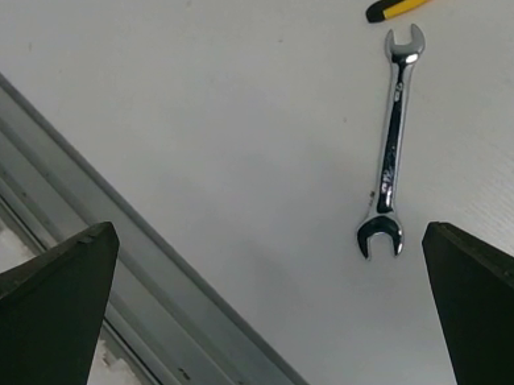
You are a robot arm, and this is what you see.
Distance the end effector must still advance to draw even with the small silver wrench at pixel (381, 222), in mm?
99
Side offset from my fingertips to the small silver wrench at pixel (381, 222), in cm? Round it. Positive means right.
7
